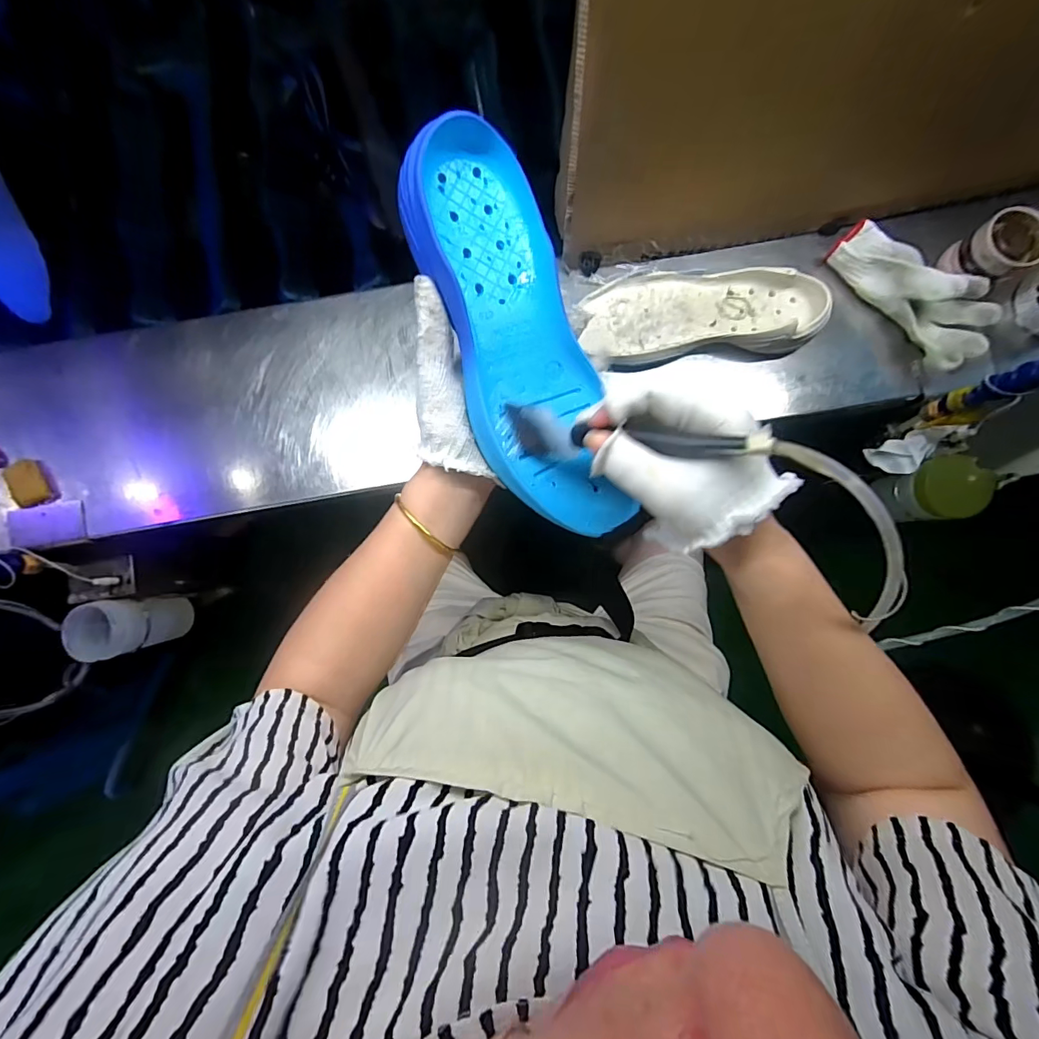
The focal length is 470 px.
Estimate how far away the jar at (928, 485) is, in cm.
59.7
